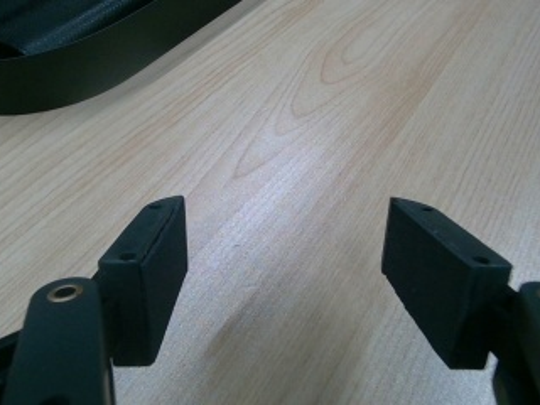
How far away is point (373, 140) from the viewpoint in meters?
0.170

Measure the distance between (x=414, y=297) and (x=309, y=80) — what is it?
0.140 m

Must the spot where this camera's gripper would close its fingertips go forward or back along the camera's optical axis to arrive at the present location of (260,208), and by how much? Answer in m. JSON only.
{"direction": "forward", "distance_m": 0.036}

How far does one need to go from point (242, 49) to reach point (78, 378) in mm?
202

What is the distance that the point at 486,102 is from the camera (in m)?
0.184

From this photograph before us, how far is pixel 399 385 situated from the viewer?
0.112 meters

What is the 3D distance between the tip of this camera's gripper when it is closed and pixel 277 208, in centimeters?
3.6

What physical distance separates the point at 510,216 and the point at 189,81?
6.43 inches

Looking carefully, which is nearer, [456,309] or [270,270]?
[456,309]

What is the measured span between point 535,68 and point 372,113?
0.095 m

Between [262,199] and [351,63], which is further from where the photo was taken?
[351,63]

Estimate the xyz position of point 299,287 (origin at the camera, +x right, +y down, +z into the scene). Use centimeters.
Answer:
(1.0, 3.0, 13.0)

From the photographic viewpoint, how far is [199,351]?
0.385ft

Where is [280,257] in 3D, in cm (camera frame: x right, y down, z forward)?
(0.4, 2.0, 13.7)

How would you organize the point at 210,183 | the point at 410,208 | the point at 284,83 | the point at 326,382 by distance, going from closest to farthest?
the point at 410,208 → the point at 326,382 → the point at 210,183 → the point at 284,83

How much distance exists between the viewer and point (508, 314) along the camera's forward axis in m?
0.068

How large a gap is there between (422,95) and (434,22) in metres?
0.070

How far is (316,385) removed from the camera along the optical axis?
0.112 metres

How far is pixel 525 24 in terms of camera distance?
0.221m

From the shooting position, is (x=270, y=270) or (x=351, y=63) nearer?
(x=270, y=270)

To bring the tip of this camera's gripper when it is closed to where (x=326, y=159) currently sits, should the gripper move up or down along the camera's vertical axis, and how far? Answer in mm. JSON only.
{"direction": "up", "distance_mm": 27}

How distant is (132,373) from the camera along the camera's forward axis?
11.3 centimetres

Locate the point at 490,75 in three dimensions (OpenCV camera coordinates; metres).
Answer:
(0.114, -0.067, 0.196)

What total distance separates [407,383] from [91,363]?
97mm

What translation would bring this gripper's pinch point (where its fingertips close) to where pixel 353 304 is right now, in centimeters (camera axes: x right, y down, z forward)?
(2.4, 2.7, 1.3)

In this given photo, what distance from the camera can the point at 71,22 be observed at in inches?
7.70

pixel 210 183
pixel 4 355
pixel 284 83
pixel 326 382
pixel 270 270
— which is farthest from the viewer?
pixel 284 83
